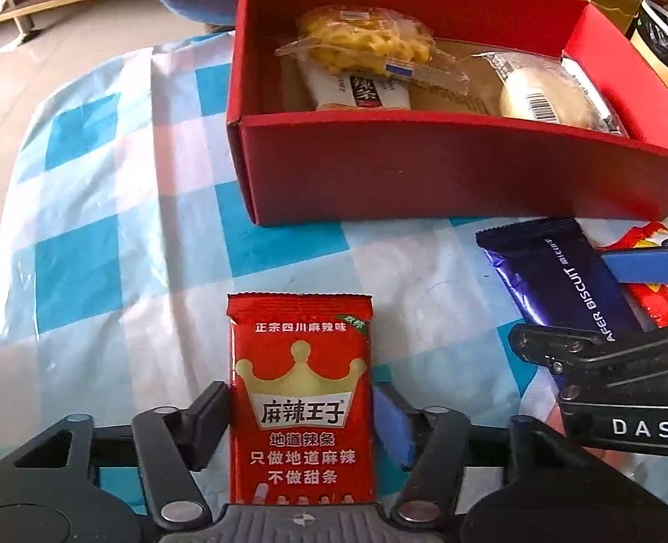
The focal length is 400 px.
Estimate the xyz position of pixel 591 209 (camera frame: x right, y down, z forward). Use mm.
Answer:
(149, -38, 197)

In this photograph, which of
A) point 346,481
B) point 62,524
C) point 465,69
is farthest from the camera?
point 465,69

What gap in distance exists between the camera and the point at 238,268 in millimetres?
179

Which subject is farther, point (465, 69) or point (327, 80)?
point (465, 69)

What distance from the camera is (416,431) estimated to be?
10.2 cm

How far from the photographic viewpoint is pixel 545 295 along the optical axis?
16.5 cm

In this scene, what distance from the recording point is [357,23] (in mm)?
199

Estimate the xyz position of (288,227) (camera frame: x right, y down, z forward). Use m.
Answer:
(-0.021, -0.021, 0.189)

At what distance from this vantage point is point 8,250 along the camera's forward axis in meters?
0.179

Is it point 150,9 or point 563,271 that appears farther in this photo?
point 150,9

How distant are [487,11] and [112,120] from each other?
11.08 inches

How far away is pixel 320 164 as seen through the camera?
0.502ft

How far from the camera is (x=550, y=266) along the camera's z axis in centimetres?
17.7

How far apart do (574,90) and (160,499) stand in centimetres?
27.2

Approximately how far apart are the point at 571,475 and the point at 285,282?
13.9cm

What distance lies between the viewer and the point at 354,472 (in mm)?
131

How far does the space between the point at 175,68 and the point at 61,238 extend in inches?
5.50

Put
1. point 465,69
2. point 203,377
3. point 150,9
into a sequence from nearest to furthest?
point 203,377
point 465,69
point 150,9

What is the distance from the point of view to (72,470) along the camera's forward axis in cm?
6.0

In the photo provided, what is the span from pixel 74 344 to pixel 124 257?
49mm

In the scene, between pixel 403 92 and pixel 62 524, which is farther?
pixel 403 92

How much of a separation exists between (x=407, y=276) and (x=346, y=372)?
60 mm

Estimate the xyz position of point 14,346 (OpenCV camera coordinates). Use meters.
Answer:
(-0.165, 0.036, 0.158)
